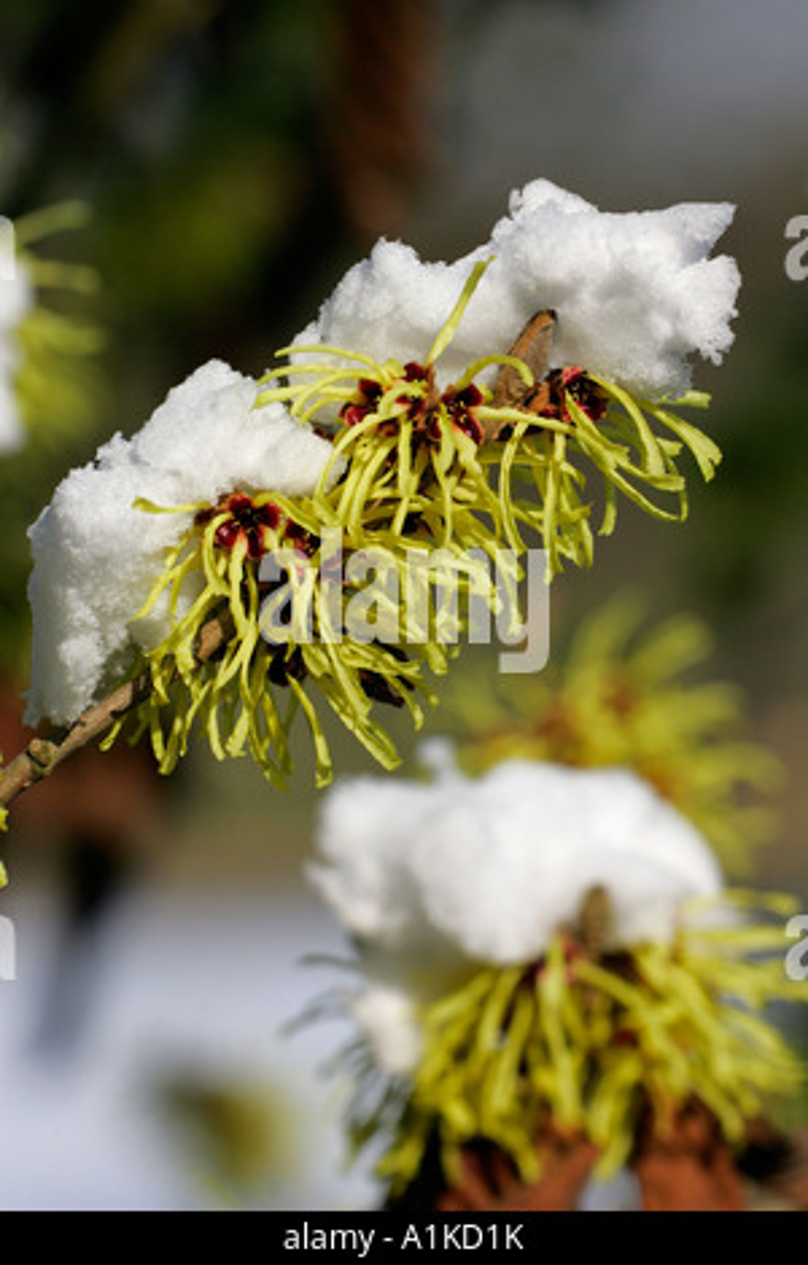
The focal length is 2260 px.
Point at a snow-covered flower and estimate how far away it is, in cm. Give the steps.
Pixel: (375, 475)
Edges: (30, 701), (725, 222)
Size in the image = √((725 - 30)² + (701 - 222)²) = 844 px
Real size ≈ 7.8 cm
Distance from the camera = focal length · real size / size in the image = 2260 · 7.8 / 844 = 20.9 cm
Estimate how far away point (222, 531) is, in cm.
20.9
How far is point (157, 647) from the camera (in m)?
0.209
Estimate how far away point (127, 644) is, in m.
0.214
